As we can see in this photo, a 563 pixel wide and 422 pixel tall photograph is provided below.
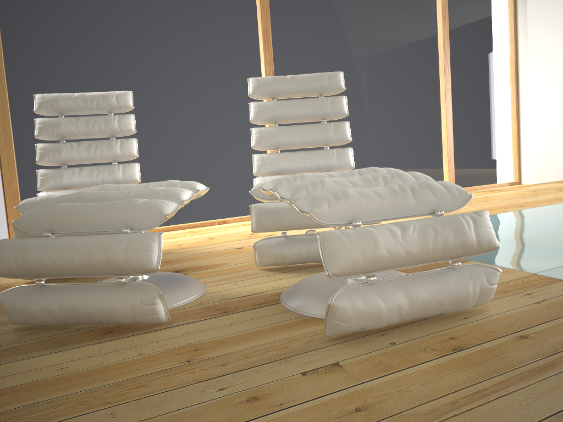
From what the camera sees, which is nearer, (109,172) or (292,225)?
(292,225)

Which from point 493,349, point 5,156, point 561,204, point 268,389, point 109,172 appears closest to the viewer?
point 268,389

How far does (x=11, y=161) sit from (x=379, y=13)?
319cm

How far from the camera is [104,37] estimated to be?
3338 mm

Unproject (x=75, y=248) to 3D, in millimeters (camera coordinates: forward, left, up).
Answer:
(1502, 636, -161)

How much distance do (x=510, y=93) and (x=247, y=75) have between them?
295 cm

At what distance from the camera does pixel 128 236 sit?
1495 mm

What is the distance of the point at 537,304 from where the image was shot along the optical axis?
1.49 metres

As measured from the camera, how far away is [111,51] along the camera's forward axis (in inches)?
132

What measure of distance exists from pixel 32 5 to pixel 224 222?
195 cm

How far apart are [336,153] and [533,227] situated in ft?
3.89

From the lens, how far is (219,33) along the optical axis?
12.1 ft

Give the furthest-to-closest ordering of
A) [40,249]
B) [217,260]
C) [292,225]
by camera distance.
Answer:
[217,260], [292,225], [40,249]

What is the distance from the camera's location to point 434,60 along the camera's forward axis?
15.1 ft

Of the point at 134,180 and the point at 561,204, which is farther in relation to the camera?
the point at 561,204

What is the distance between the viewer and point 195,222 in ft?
12.1

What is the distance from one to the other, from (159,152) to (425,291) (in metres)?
2.60

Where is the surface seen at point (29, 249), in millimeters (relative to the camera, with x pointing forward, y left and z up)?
(1522, 786, -167)

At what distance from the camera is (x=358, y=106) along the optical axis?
4.27 metres

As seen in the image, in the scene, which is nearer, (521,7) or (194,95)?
(194,95)

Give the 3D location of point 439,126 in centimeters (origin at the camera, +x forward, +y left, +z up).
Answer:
(469, -152, 67)

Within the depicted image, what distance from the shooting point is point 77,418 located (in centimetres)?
101

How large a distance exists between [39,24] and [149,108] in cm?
86
